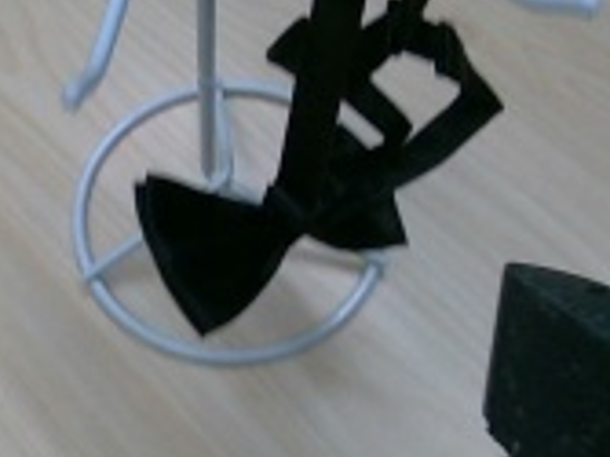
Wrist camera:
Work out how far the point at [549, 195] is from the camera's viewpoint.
around 36.9 centimeters
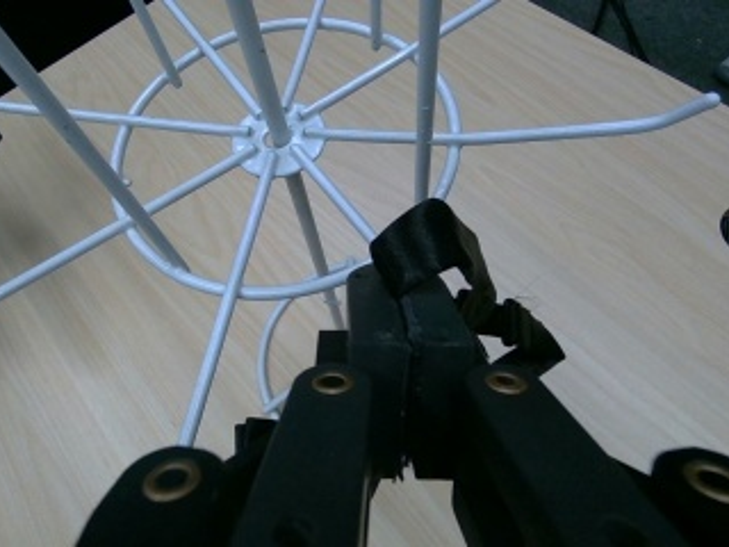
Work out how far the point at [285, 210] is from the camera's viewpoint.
around 37.2 centimeters
